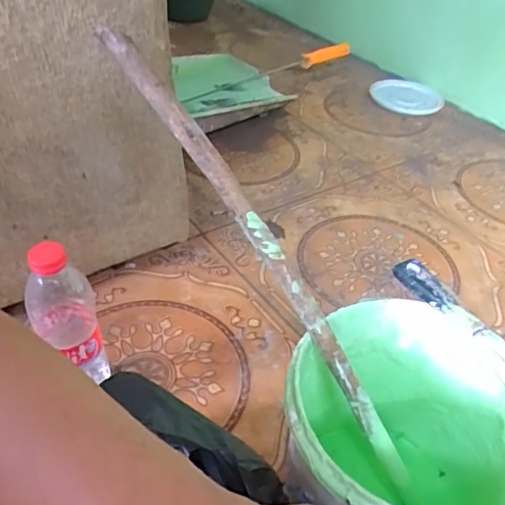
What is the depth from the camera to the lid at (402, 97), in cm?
137.5
